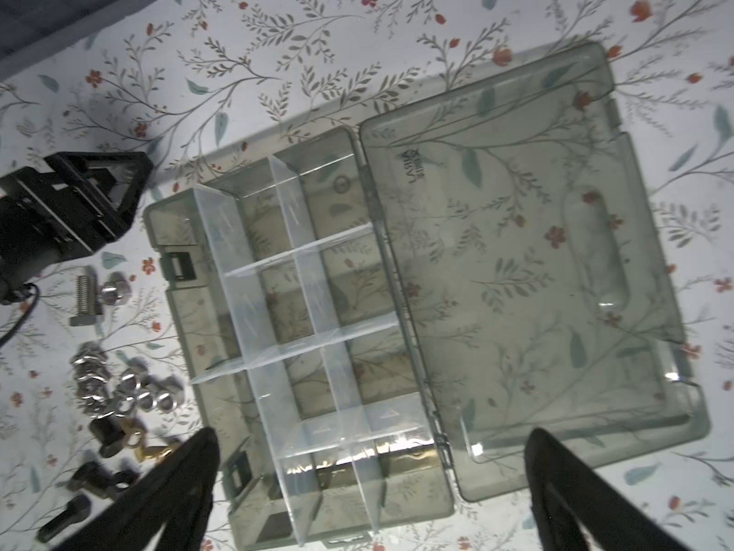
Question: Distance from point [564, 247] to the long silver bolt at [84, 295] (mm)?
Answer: 474 millimetres

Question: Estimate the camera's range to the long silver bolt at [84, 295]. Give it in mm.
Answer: 334 millimetres

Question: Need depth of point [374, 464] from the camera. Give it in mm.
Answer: 284 millimetres

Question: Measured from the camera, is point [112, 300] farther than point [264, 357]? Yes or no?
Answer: yes

